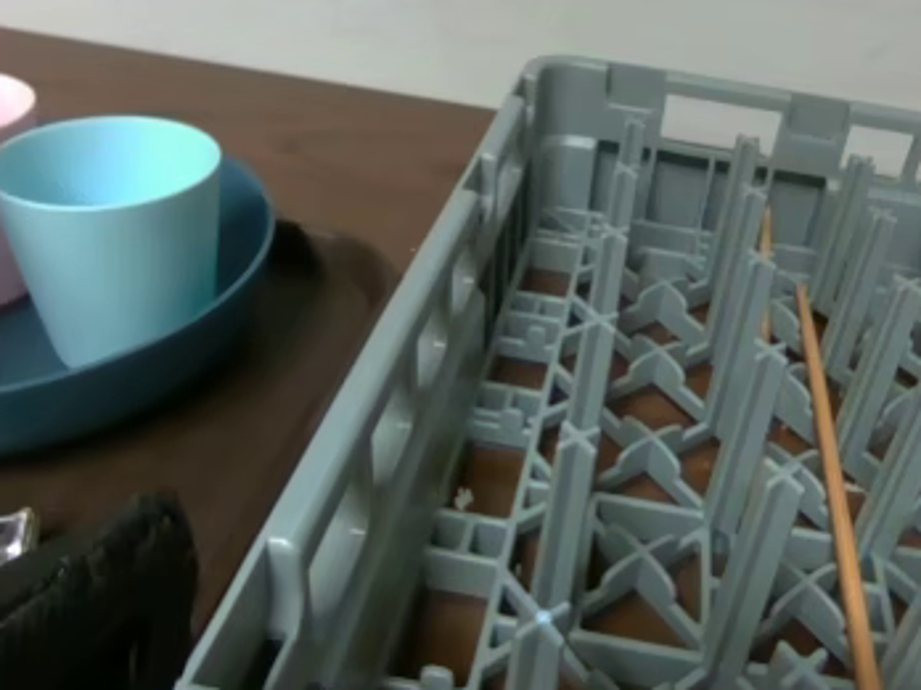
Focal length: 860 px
- By how much, and which way, is the light blue cup at pixel (104, 181) off to the side of the gripper in millimetres?
= left by 194
- distance from camera to the light blue cup at pixel (104, 181) in millimetres?
= 336
